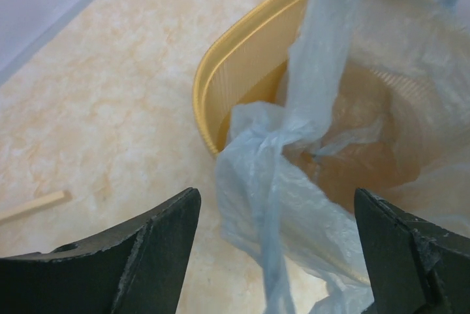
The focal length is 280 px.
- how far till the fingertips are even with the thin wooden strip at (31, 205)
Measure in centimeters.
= 12.6
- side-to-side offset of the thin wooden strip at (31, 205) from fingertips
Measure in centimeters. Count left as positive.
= 35.7
